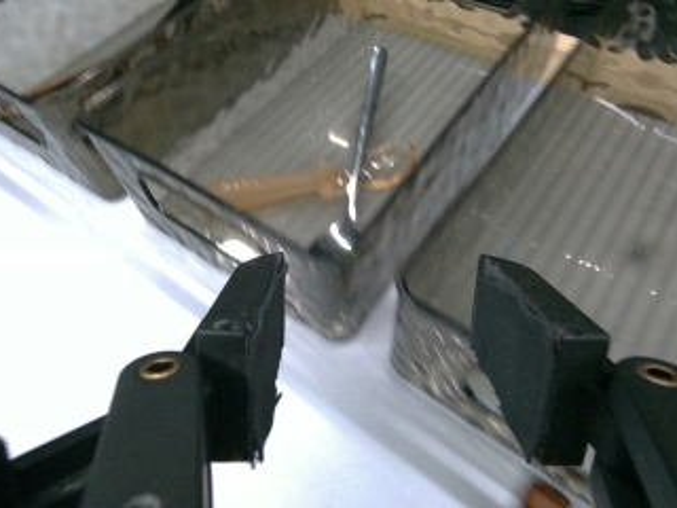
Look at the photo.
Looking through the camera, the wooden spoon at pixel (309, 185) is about twenty-seven centimetres away.
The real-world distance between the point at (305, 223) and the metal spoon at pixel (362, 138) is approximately eight centimetres.
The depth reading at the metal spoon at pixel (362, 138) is thirty centimetres.
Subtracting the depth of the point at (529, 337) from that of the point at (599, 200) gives eighteen centimetres.
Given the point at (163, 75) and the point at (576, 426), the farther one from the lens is the point at (163, 75).
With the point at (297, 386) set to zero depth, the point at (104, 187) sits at six centimetres.
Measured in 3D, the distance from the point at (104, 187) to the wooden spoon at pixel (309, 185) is thirteen centimetres.
